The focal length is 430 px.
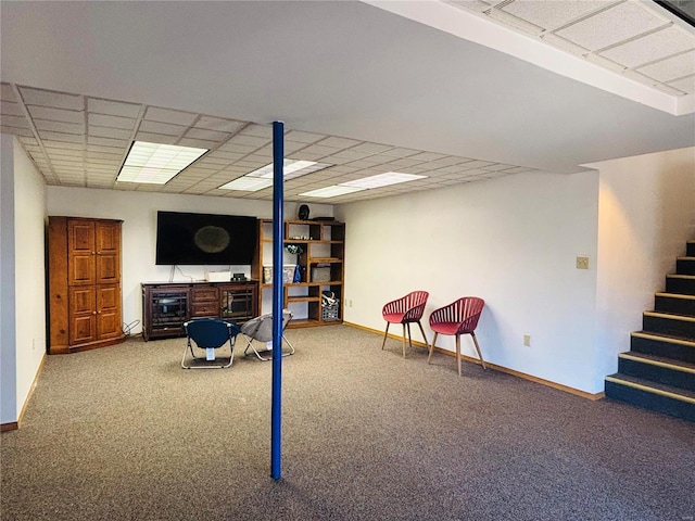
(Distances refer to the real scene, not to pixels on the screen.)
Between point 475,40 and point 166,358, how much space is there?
5225 mm

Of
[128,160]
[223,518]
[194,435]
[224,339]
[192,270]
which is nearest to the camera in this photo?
[223,518]

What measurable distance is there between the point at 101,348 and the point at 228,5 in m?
5.83

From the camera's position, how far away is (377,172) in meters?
4.83

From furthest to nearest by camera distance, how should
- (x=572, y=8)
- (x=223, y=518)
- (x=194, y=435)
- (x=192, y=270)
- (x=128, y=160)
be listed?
(x=192, y=270)
(x=128, y=160)
(x=194, y=435)
(x=223, y=518)
(x=572, y=8)

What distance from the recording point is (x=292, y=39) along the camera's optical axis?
1673 millimetres

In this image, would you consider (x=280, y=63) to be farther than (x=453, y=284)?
No

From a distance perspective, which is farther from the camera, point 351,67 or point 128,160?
point 128,160

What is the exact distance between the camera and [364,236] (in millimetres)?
7695

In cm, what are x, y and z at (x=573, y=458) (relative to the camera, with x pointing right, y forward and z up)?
(161, 305, -141)

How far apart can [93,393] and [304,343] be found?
292 cm

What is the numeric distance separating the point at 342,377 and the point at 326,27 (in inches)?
155

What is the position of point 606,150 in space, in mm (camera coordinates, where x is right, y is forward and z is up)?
(2092, 3459, 890)

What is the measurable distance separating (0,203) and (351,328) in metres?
5.49

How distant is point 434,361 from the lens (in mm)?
5543

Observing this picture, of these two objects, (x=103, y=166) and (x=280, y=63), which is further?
(x=103, y=166)

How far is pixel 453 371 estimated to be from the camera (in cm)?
512

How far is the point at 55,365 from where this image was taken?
512cm

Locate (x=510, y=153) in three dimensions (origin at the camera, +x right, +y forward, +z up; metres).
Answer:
(1.39, 3.64, 0.91)

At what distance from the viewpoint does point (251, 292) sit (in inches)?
287

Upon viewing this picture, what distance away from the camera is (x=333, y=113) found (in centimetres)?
259

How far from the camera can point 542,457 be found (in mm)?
3059

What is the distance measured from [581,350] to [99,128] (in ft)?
15.8
